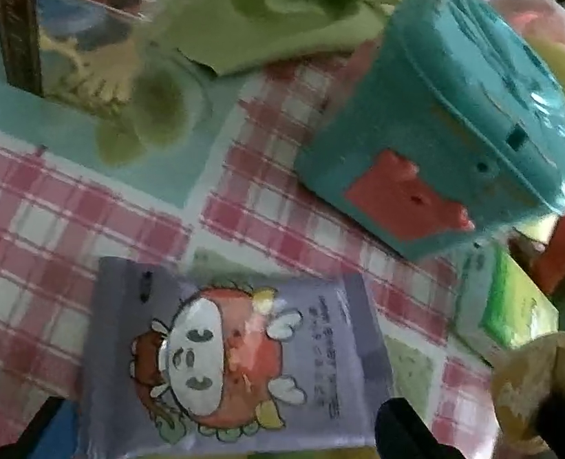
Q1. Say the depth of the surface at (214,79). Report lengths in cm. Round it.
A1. 17 centimetres

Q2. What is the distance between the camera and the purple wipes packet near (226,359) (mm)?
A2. 115 millimetres

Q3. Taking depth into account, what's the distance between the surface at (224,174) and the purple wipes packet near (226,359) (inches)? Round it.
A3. 3 inches

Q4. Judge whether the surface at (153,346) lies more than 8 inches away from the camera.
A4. no

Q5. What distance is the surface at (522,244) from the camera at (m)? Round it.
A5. 0.23 metres

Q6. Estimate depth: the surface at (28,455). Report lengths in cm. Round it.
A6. 7 centimetres

